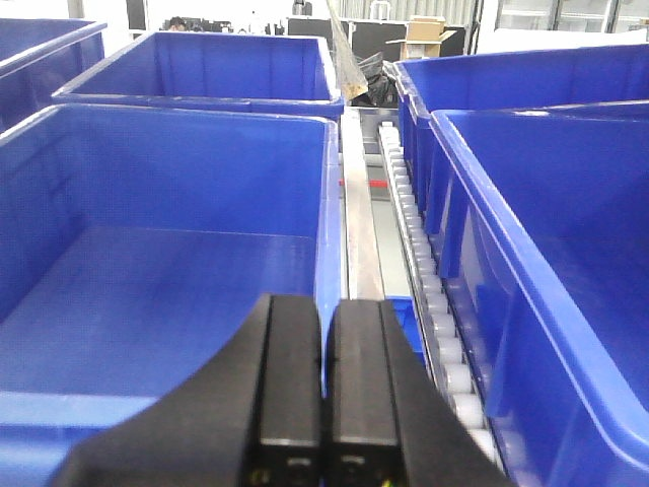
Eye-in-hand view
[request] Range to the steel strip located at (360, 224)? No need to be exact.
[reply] 659 mm
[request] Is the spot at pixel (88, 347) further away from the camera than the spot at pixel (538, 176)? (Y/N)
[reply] N
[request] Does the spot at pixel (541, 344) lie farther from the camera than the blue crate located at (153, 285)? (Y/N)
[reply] N
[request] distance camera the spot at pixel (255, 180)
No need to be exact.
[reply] 609 mm
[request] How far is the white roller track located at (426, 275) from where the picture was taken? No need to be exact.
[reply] 616 mm
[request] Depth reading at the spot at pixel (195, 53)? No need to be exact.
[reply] 1014 mm
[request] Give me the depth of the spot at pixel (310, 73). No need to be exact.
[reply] 1057 mm
